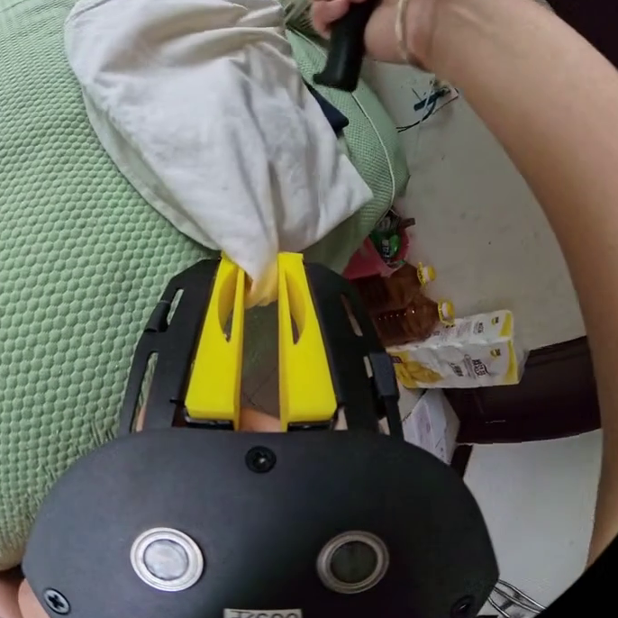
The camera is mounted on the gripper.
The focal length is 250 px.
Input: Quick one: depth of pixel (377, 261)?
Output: 76.6 centimeters.
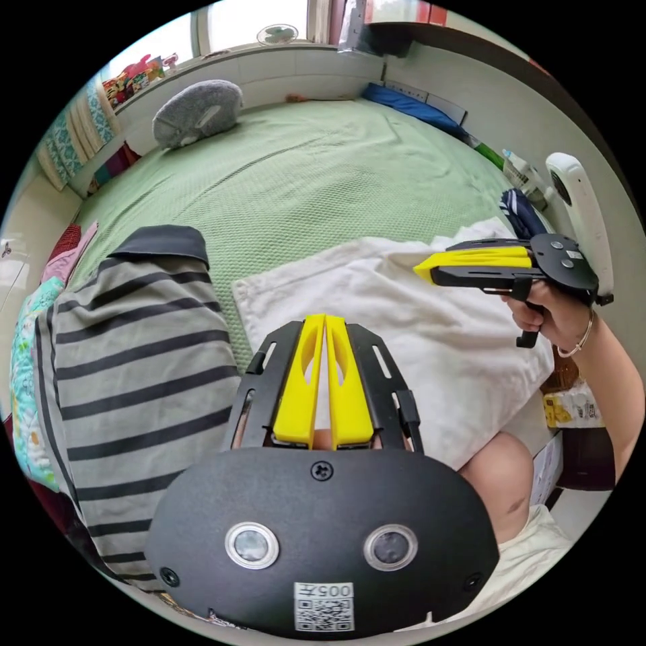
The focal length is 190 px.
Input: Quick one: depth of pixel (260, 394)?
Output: 7.3 centimeters.
